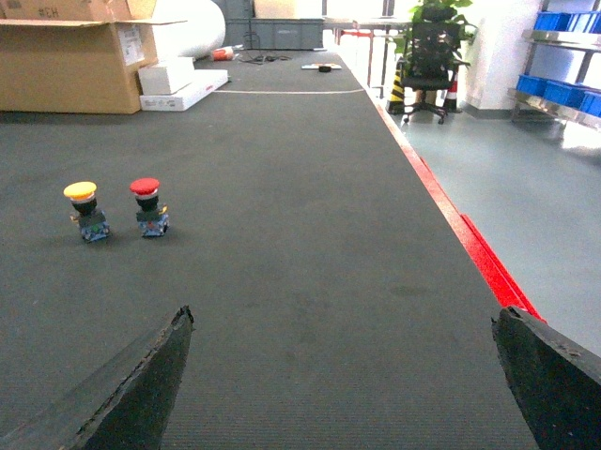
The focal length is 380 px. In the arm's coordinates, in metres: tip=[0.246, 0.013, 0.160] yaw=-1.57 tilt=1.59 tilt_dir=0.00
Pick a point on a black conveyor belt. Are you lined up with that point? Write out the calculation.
Black conveyor belt: pixel (343, 308)
Going straight down, the gripper lands: below the image
Offset right in the image ~ 0.028 m
Offset up in the image ~ 0.247 m
Image right, in the arm's axes = (cos(yaw), sin(yaw)) = (cos(-1.57), sin(-1.57)) = (0.001, -1.000)
Image up, in the arm's axes = (-sin(yaw), cos(yaw)) = (1.000, 0.001)
Move = offset right * image right + offset up * image up = 0.028 * (0.001, -1.000) + 0.247 * (1.000, 0.001) = (0.247, -0.028) m
New position = tip + move = (0.246, 0.013) + (0.247, -0.028) = (0.493, -0.015) m
Length of the move = sqrt(0.247**2 + (-0.028)**2) = 0.249 m
Lined up (within 0.02 m)? 0.249 >= 0.02, so no
